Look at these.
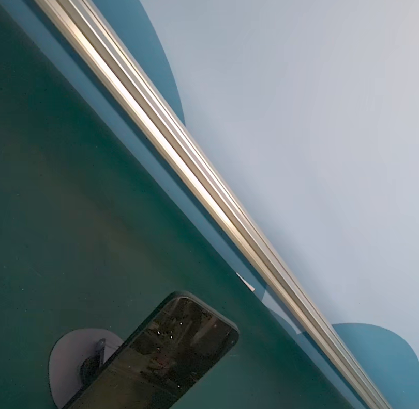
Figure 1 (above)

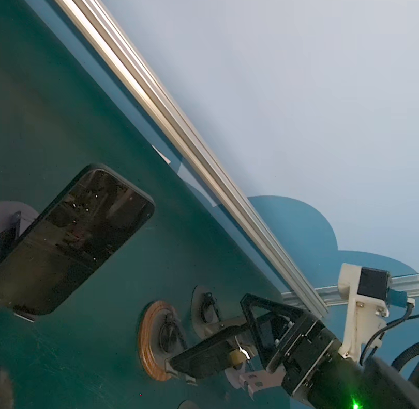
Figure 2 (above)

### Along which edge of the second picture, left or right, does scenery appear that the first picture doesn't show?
right

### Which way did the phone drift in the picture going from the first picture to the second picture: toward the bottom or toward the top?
toward the top

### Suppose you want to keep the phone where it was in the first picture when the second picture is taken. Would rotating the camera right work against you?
yes

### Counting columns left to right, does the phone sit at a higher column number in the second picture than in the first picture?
no

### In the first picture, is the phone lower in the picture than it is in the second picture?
yes

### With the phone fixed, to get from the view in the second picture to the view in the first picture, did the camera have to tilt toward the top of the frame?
yes

